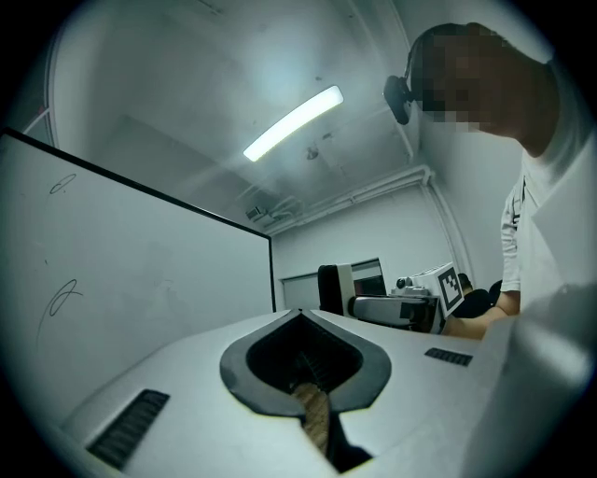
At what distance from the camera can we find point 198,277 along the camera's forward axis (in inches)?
14.86

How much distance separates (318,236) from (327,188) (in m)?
0.999

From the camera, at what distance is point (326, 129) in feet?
5.732

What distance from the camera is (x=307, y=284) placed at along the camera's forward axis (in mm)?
2901

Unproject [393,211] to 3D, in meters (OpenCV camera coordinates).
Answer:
(1.637, -0.476, 2.153)

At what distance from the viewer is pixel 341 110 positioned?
1.481 meters

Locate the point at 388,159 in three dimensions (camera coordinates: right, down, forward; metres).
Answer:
(1.532, -1.361, 1.977)

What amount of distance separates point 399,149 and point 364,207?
1.189 meters

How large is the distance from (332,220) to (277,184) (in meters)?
1.295

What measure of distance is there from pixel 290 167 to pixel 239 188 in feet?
3.798

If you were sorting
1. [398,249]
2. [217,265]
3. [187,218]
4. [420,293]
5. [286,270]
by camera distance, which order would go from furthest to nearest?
[286,270]
[398,249]
[217,265]
[187,218]
[420,293]

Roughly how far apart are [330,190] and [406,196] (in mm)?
1368

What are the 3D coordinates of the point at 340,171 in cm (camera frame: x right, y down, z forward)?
(73.7, -117.8, 226.3)

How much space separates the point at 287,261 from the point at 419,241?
2648mm

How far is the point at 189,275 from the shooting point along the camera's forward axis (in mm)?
356

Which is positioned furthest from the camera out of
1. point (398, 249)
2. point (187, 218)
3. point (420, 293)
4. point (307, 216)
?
point (307, 216)

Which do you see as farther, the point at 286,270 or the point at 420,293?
the point at 286,270

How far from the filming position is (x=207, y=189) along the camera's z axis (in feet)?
6.873

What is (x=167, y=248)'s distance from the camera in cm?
31.6

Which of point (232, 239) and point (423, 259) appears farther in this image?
point (423, 259)

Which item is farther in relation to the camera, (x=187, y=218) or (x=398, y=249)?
(x=398, y=249)

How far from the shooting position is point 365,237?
2373 mm

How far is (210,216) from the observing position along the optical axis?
464mm
